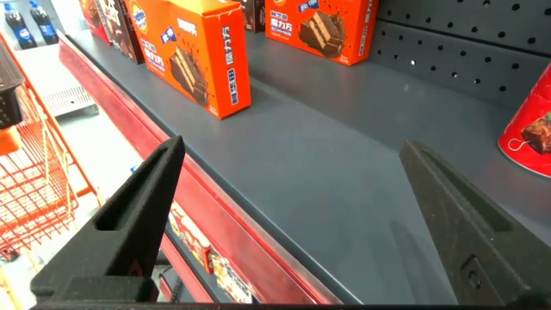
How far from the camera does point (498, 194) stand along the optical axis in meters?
0.194

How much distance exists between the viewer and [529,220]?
0.179 m
